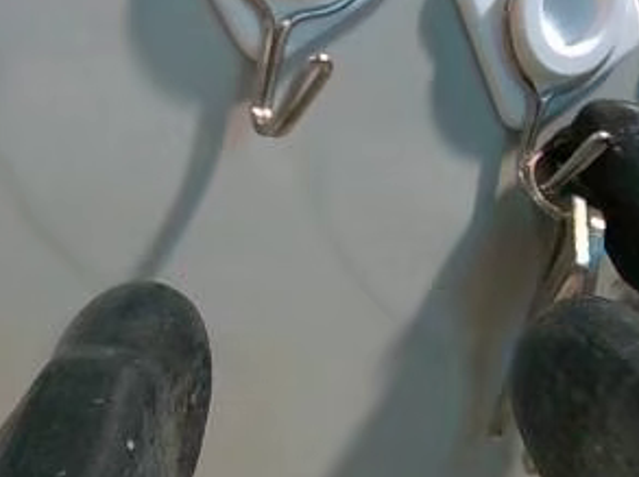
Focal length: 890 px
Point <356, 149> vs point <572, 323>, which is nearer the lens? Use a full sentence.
Point <356, 149> and point <572, 323> differ in depth, and the closer of them is point <572, 323>.
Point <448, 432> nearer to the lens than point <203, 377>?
nope
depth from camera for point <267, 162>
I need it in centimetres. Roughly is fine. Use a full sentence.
In camera coordinates, point <267, 162> has a depth of 16 cm.
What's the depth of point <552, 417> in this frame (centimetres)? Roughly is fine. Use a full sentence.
Seen from the camera, point <552, 417> lies at a depth of 9 cm.
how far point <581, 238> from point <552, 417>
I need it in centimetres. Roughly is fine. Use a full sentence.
Measured in 3D, the distance from point <581, 238> to point <552, 417> is 9 cm.
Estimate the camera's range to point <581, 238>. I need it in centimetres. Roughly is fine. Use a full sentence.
Measured from the camera, point <581, 238> is 18 cm away.
